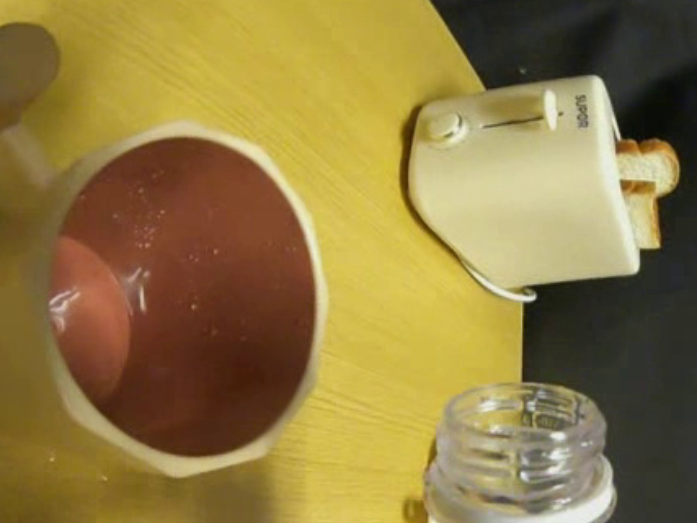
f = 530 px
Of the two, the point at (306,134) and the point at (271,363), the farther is the point at (306,134).
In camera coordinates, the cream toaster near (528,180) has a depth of 36.4 centimeters.
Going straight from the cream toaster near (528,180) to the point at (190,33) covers 25.6 centimeters.
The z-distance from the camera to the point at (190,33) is 27.4 centimeters.
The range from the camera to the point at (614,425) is 52.8 centimeters.
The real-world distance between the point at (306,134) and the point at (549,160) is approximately 16.7 centimeters.
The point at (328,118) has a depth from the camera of 38.7 centimeters.
